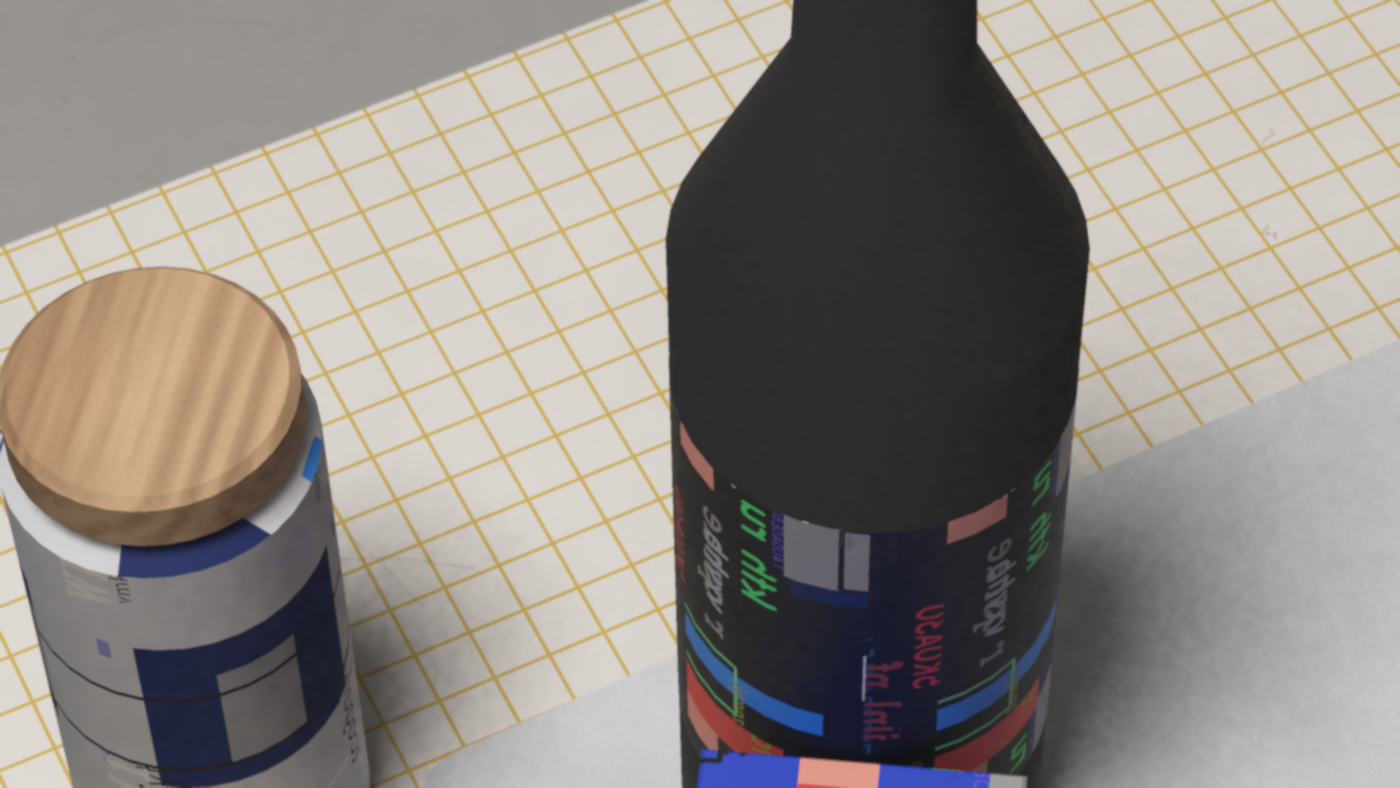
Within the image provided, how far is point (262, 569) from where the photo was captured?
2.758 ft

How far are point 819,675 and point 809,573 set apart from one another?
3.4cm

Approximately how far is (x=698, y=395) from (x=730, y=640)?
7.1cm

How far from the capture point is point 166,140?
7.407 feet

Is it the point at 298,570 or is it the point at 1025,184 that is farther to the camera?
the point at 298,570

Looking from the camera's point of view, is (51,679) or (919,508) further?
(51,679)

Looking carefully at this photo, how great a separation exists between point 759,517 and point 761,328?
5.1 cm

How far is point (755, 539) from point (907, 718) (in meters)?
0.060

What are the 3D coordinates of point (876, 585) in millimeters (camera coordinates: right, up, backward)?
(32, -35, -826)

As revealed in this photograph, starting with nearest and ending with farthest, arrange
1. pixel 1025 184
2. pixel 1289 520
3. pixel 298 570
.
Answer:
pixel 1025 184
pixel 298 570
pixel 1289 520

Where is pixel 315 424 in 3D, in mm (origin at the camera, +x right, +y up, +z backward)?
(-73, -6, -849)

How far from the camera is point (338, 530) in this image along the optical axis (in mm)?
996

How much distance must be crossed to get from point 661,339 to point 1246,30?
6.58 inches

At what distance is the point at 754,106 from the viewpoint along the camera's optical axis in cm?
77.6

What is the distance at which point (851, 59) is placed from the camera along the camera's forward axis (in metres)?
0.743

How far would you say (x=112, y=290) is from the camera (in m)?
0.844

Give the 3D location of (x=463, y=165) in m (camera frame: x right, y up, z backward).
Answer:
(-0.056, 0.054, -1.057)

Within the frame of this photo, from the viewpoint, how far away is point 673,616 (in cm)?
98.1

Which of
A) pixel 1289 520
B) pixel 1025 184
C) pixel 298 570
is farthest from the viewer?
pixel 1289 520

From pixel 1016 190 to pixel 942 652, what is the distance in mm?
111

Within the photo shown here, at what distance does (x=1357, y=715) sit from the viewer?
0.964 metres

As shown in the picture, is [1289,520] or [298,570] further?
[1289,520]

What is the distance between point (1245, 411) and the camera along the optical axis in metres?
1.012
